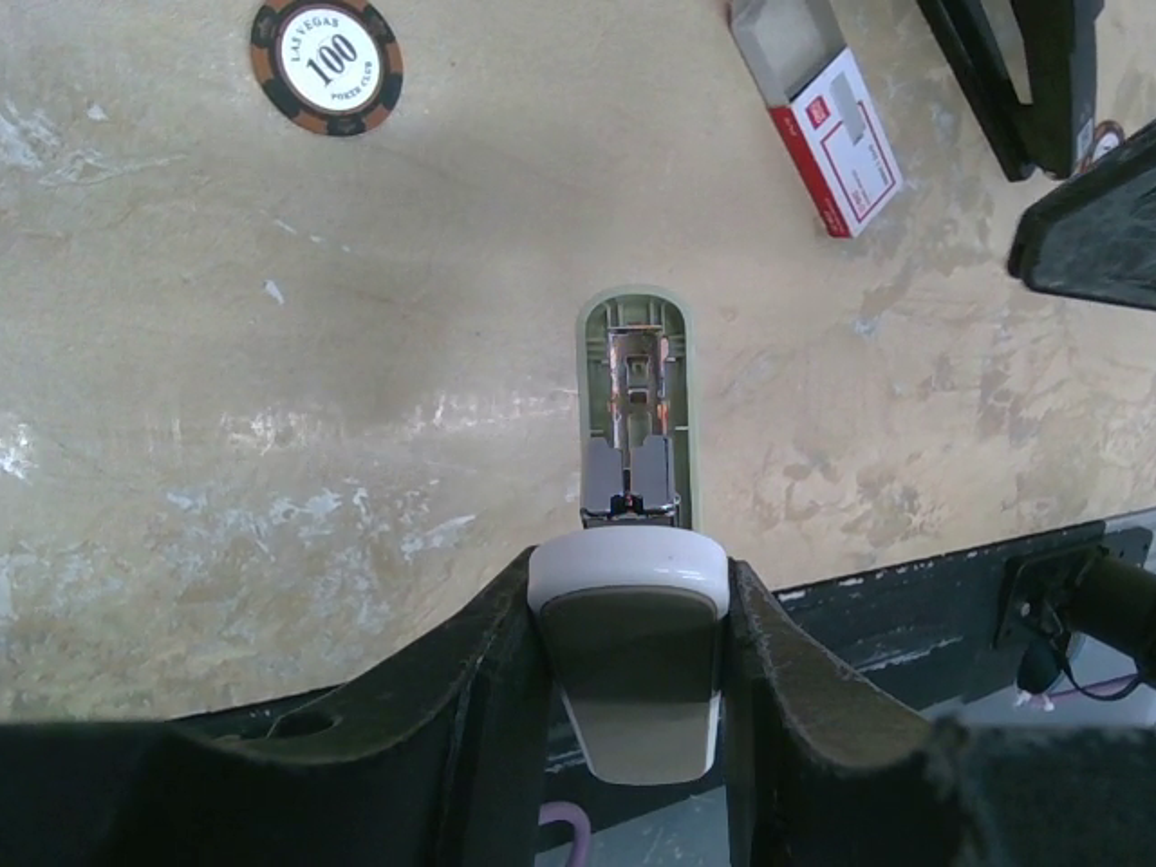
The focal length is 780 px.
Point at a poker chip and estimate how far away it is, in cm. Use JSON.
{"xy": [326, 49], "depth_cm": 21.6}
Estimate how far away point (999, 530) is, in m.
0.519
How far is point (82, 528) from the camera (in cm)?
22.1
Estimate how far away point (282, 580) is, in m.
0.259
